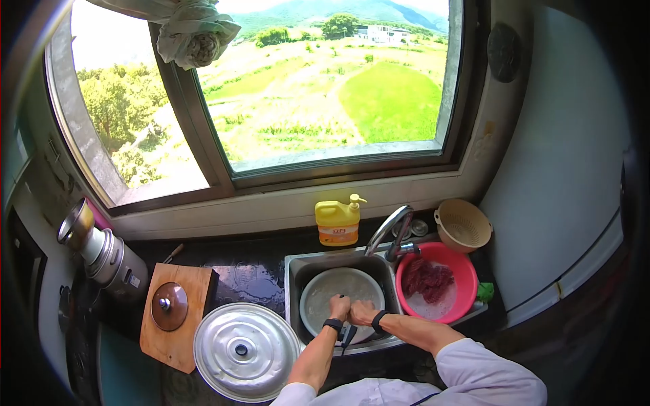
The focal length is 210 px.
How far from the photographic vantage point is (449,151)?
0.651 m

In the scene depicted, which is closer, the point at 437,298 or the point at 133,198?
the point at 437,298

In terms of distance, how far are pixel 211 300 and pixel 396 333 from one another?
67.1 cm

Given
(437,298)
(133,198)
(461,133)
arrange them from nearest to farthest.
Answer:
(461,133)
(437,298)
(133,198)

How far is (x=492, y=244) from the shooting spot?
67.3 cm

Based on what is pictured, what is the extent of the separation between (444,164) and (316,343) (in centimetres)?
73.9

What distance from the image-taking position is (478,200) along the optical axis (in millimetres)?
732

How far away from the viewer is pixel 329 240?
76.8 centimetres

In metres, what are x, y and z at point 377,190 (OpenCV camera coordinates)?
(0.213, -0.028, 0.758)

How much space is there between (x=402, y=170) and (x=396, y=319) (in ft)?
1.672

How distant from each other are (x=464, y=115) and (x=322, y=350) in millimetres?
817

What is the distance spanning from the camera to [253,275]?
29.25 inches

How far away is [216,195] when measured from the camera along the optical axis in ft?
2.229

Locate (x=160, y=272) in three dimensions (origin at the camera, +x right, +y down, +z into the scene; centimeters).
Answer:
(-73.7, 34.3, 69.8)

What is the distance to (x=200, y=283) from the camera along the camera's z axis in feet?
2.228

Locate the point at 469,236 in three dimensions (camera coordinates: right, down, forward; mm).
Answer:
(671, 174, 747)

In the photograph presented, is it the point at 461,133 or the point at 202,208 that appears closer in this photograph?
the point at 461,133

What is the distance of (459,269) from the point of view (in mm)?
697

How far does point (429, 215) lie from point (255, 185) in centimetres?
71.2

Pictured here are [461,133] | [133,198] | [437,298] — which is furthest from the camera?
[133,198]

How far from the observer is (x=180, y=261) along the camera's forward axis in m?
0.771

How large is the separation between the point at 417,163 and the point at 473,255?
0.536 meters
